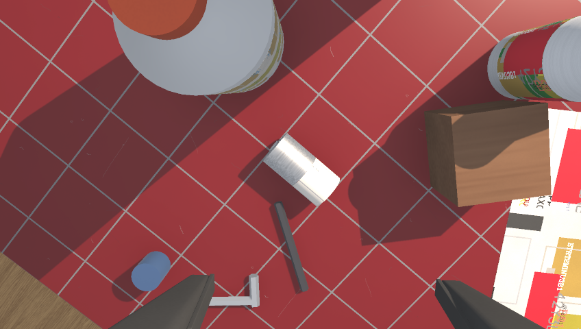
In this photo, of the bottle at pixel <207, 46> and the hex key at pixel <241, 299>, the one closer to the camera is the bottle.
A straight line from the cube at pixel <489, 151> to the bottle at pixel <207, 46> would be 0.18 meters long.
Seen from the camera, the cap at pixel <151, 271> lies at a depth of 0.30 meters.
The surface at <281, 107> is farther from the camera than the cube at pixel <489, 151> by 0.05 meters.
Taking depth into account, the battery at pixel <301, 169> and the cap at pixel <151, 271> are 0.13 meters apart.
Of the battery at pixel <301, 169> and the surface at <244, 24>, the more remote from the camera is the battery at pixel <301, 169>.
